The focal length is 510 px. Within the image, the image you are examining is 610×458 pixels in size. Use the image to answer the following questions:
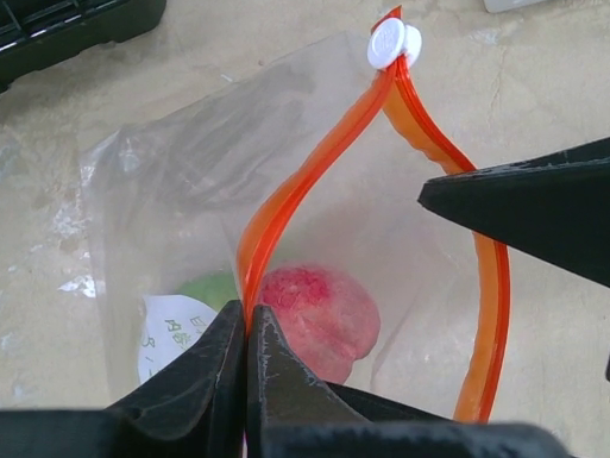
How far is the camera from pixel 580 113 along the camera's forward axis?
1.298 ft

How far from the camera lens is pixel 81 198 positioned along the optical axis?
1.177ft

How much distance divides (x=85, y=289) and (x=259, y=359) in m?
0.30

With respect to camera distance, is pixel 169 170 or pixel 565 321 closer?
pixel 169 170

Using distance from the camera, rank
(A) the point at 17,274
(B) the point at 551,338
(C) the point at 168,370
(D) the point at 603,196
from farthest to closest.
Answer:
(B) the point at 551,338 > (A) the point at 17,274 > (D) the point at 603,196 > (C) the point at 168,370

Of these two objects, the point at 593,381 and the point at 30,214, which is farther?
the point at 593,381

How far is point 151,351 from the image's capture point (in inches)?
14.35

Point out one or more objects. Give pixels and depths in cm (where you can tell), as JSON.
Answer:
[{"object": "white label", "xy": [170, 338], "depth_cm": 36.5}, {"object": "zipper", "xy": [308, 170]}]

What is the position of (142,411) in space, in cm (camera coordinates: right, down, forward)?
(-2.3, 2.6, 7.2)

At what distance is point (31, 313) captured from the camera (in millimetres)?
355

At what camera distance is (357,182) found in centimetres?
37.5

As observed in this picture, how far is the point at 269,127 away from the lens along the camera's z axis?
1.215ft

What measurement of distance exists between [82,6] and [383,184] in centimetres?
22.5

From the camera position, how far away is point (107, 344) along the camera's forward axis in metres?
0.36

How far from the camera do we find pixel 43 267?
35.6cm

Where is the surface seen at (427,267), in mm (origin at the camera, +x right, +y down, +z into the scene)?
(89, 28, 383)

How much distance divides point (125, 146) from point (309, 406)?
0.32 m

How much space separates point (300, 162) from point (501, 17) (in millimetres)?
187
